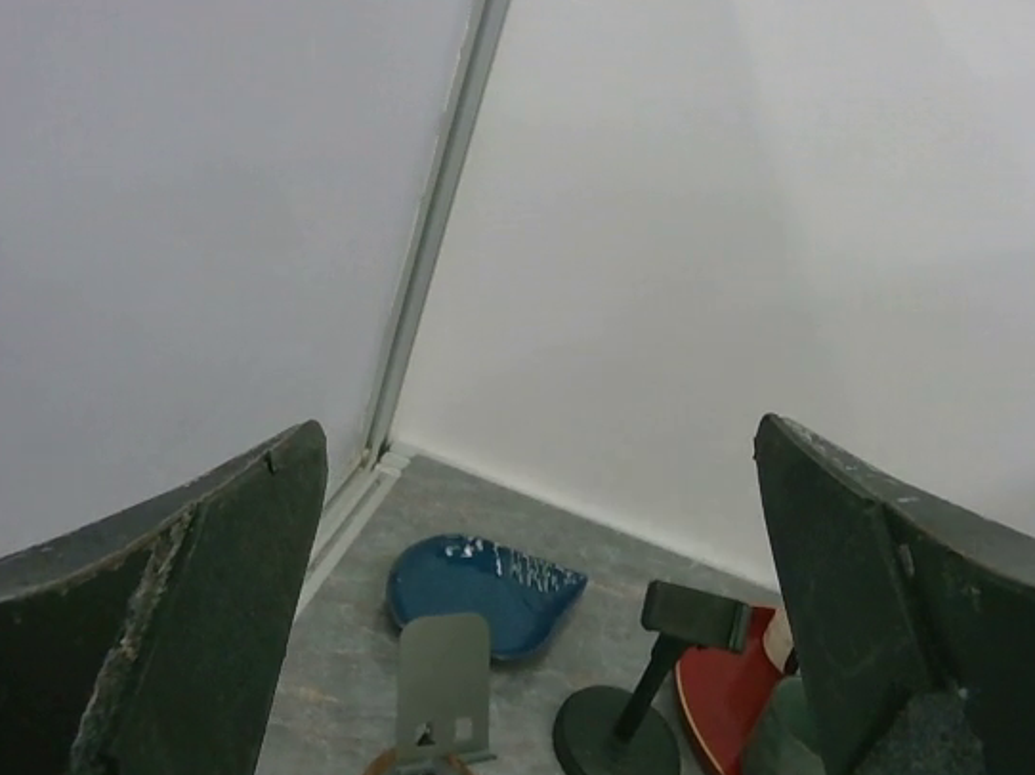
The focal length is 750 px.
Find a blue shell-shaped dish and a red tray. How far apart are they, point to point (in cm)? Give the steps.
Blue shell-shaped dish: at (445, 575), depth ≈ 74.4 cm
Red tray: at (724, 686), depth ≈ 74.7 cm
Difference across the image ≈ 30.1 cm
Depth difference = 74.7 - 74.4 = 0.3 cm
Straight-line distance = √(difference across the image² + depth difference²) = √(30.1² + 0.3²) = 30.1 cm
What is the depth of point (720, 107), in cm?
79.4
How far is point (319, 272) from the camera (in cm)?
64.2
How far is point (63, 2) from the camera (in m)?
0.295
